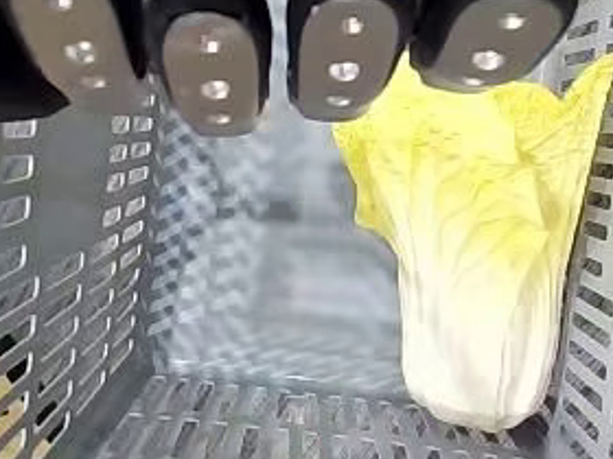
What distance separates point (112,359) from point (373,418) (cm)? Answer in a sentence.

Taking depth into account, point (112,359) and point (373,418) are 12.8 centimeters apart.

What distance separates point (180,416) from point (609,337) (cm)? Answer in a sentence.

Taking depth into account, point (180,416) and point (609,337) are 18.4 centimeters apart.

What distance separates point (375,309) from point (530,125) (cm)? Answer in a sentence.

Taking depth into account, point (375,309) and point (530,125) are 12.2 centimeters apart.

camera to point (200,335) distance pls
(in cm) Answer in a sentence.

The z-distance from the camera to point (200,335) is 36.2 centimeters.

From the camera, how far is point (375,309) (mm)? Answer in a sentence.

In camera coordinates, point (375,309) has a depth of 357 millimeters.

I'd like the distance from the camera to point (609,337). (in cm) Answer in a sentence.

The camera sees point (609,337) at a depth of 27.9 centimeters.

